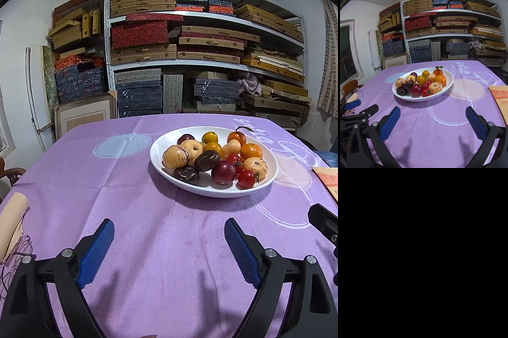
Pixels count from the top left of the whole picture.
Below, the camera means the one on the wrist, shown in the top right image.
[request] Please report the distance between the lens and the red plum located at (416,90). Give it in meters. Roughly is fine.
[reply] It's about 0.26 meters away.
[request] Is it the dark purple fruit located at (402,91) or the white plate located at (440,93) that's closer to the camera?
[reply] The white plate is closer.
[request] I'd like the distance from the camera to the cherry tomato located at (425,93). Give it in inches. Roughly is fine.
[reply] Approximately 10 inches.
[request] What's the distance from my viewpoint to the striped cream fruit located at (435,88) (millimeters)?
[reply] Somewhere near 255 millimeters.
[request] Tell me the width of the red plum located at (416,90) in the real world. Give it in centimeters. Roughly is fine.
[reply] Approximately 4 centimeters.
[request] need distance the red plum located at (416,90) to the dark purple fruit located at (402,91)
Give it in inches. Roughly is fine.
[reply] I'd say 2 inches.
